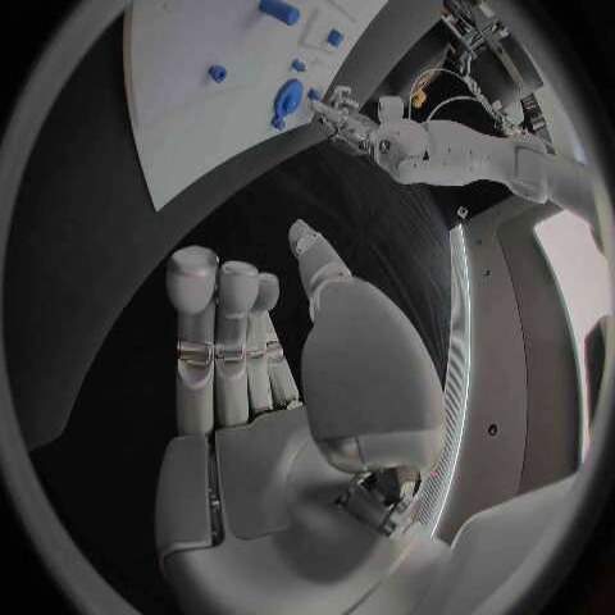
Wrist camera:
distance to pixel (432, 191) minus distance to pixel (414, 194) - 57 centimetres
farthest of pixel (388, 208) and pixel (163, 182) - pixel (388, 208)
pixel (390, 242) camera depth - 100 centimetres
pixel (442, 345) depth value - 107 centimetres
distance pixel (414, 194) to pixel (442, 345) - 134 centimetres
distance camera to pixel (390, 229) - 104 centimetres
